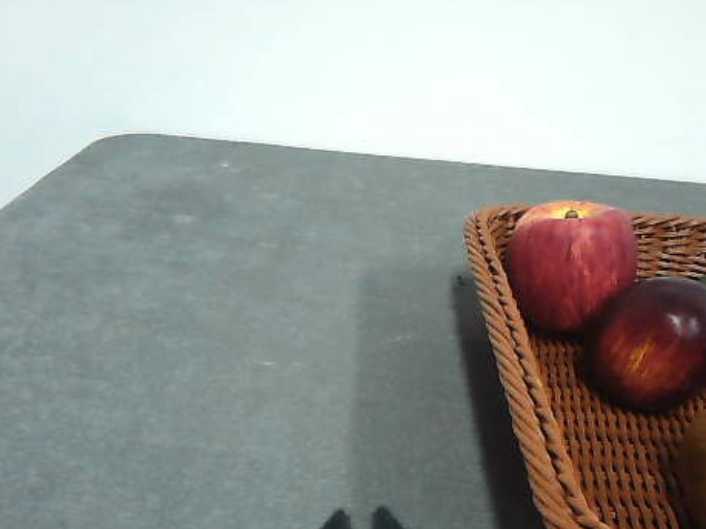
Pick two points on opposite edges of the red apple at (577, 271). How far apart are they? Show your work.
Actual size ≈ 6.9 cm
Opposite edges: (554, 201), (592, 317)
Apparent size = √((592 − 554)² + (317 − 201)²) = 122 px
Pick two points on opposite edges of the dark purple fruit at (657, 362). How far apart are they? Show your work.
Actual size ≈ 6.4 cm
Opposite edges: (657, 277), (657, 411)
Apparent size = 411 − 277 = 134 px
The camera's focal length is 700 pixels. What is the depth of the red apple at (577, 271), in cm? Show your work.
Distance from the camera = focal length × actual size ÷ apparent size = 700 × 6.9 ÷ 122 = 39.6 cm
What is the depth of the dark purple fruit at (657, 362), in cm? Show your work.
Distance from the camera = focal length × actual size ÷ apparent size = 700 × 6.4 ÷ 134 = 33.4 cm
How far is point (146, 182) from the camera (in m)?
0.60
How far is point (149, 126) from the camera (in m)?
0.70
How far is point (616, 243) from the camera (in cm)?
36.7
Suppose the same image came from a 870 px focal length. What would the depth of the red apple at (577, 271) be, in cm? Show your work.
Distance from the camera = focal length × actual size ÷ apparent size = 870 × 6.9 ÷ 122 = 49.2 cm
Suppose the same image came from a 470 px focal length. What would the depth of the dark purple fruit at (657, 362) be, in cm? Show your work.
Distance from the camera = focal length × actual size ÷ apparent size = 470 × 6.4 ÷ 134 = 22.4 cm
